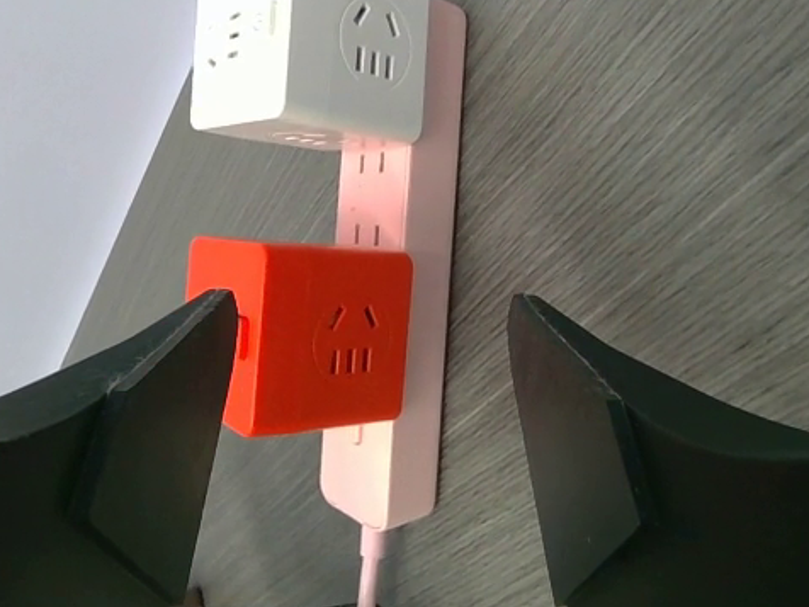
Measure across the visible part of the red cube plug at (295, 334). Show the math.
Physical size ≈ 5.9 cm
Edges: (288, 434), (302, 246)
Apparent size = √((302 - 288)² + (434 - 246)²) = 189 px
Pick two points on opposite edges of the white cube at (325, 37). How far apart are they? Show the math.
Physical size ≈ 7.9 cm
Edges: (195, 28), (426, 44)
Apparent size = √((426 - 195)² + (44 - 28)²) = 232 px
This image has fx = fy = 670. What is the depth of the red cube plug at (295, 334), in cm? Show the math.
Distance = focal length · physical size / apparent size = 670 · 5.9 / 189 = 20.9 cm
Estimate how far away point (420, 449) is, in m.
0.248
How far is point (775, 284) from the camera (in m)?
0.168
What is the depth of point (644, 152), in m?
0.198
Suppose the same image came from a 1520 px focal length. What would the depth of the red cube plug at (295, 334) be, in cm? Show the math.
Distance = focal length · physical size / apparent size = 1520 · 5.9 / 189 = 47.4 cm
